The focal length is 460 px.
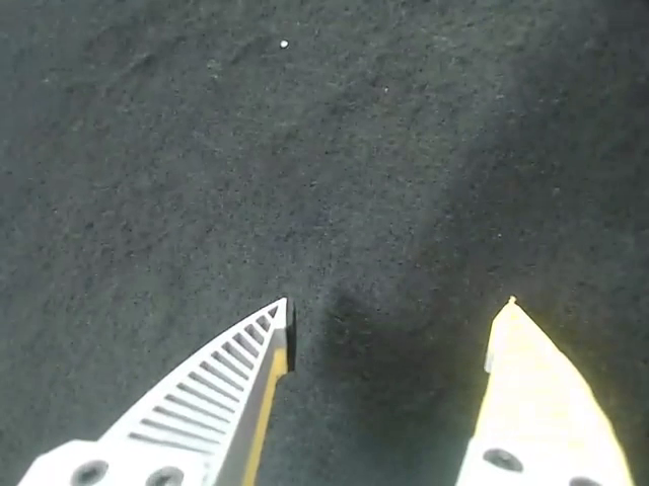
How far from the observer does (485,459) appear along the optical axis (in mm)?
74

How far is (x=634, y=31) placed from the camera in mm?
126

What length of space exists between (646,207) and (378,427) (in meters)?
0.10

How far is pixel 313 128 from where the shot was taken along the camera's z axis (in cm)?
14.6

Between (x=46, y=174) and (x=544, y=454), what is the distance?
0.17 metres

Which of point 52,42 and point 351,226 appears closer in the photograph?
point 351,226

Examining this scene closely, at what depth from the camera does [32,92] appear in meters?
0.17

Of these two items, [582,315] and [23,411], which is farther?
[23,411]

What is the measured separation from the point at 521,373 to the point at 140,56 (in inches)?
6.03

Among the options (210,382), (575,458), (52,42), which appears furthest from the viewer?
(52,42)

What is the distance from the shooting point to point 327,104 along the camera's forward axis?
145 millimetres

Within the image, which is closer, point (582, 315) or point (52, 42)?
point (582, 315)

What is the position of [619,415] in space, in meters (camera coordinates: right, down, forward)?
(0.080, 0.047, 0.121)

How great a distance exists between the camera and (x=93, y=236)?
0.530 feet

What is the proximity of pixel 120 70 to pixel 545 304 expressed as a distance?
15.7 centimetres

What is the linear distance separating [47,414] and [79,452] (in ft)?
0.35

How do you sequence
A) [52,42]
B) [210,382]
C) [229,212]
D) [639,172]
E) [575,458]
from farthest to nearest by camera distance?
[52,42]
[229,212]
[639,172]
[210,382]
[575,458]

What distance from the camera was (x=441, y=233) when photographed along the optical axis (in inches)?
5.29

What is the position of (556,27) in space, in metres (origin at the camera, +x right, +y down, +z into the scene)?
(0.069, -0.059, 0.131)

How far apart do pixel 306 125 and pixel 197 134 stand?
0.124 feet

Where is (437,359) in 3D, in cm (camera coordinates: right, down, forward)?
(3.6, 3.5, 13.2)

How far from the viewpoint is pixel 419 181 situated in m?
0.14

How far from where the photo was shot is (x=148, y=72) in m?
0.16
